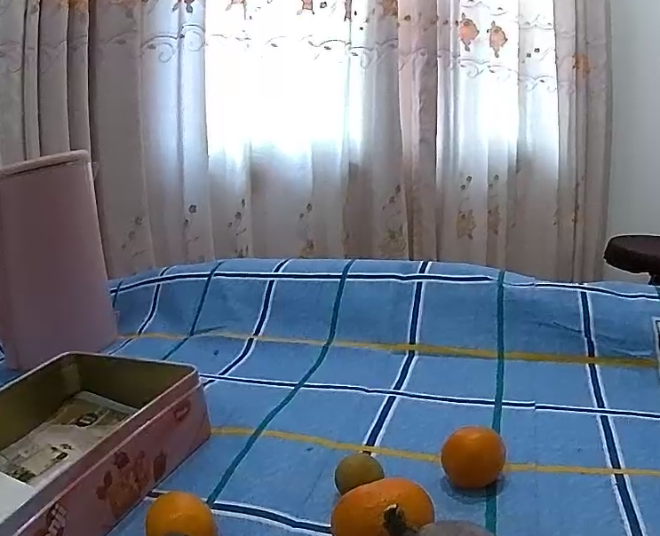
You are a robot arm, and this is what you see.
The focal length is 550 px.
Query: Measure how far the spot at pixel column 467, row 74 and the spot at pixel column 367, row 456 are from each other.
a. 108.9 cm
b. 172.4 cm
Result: b.
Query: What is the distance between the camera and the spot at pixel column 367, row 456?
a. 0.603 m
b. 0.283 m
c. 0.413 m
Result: b.
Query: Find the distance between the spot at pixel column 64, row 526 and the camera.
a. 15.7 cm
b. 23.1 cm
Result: b.
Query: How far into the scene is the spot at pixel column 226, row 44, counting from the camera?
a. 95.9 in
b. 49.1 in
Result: b.
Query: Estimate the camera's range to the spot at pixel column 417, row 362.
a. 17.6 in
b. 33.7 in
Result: a.
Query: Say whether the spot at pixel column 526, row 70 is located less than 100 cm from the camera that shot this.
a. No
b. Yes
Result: a.
